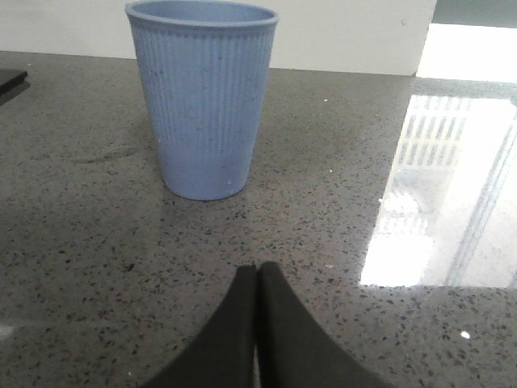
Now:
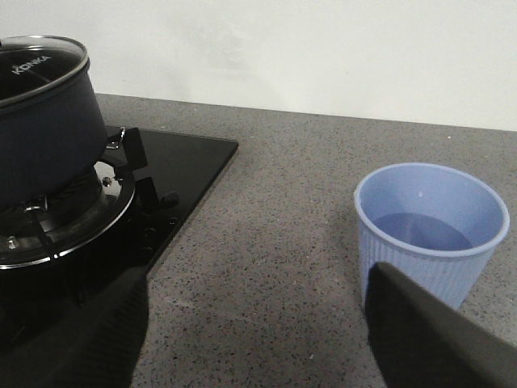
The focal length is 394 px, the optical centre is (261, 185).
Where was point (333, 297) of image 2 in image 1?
[130, 174]
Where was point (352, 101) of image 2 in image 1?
hidden
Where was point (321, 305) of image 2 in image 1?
[114, 182]
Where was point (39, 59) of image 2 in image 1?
out of view
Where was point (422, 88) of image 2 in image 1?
hidden
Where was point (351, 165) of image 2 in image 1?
hidden
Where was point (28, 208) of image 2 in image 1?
out of view
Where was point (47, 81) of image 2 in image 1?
out of view
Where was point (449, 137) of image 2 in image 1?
hidden
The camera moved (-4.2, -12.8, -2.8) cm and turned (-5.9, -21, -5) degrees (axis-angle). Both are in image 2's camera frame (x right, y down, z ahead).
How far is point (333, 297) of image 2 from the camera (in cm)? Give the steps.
Same point in image 1: (130, 174)
Lens distortion: small
Corrected for the turn = (130, 174) rotated by (5.9, 21, 5) degrees = (282, 130)
Parallax in y = 130 - 297 = -167 px
Pixels from centre = 130 - 185 = -55 px
Depth = (focal length · move down - pixels from centre · move ahead) / parallax = (394 · (-12.8) - (-55) · (-2.8)) / (-167) = (-5043.2 - 154) / (-167) = -5197.2 / (-167) = 31.1 cm
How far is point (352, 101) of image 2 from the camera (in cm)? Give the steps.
Same point in image 1: hidden, so can't triangulate
Estimated depth ≈ 54.1 cm
